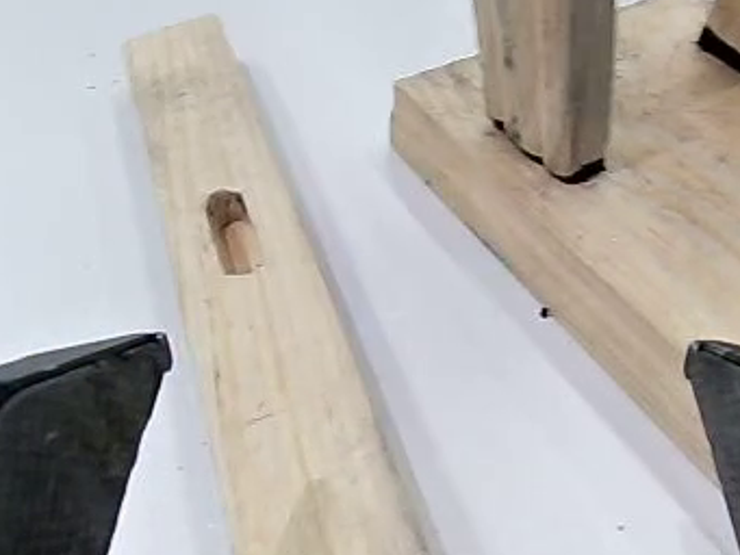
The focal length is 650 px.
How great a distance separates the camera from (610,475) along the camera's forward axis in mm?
151

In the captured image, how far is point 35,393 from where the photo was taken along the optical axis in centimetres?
7.3

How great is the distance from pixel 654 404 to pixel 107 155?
0.19 meters

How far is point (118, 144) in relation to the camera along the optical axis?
9.26 inches

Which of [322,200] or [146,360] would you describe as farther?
[322,200]

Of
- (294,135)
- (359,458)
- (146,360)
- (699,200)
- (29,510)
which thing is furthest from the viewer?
(294,135)

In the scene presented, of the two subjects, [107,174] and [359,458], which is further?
[107,174]

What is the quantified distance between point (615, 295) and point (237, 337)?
0.09 meters

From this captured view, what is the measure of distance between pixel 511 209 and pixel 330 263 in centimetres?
5.6

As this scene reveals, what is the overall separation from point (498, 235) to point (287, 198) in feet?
0.20

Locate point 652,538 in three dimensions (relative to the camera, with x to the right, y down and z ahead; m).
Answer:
(0.064, 0.060, 0.140)

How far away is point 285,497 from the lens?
0.13 m

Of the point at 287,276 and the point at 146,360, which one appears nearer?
the point at 146,360

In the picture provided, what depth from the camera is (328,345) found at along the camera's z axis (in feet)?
0.51

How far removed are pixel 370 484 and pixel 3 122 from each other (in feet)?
0.62

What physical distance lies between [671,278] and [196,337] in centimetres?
11.8

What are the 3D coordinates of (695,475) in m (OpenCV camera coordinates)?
(0.080, 0.049, 0.150)

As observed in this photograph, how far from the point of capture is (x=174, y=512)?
15.0 cm

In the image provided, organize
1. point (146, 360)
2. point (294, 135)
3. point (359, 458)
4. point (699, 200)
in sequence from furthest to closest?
point (294, 135) > point (699, 200) > point (359, 458) > point (146, 360)

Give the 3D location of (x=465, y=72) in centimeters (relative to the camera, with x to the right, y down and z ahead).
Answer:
(3.2, -6.8, 22.4)

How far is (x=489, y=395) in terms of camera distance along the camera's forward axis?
168 millimetres

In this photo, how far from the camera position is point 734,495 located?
0.08 meters

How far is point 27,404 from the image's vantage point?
0.07 metres
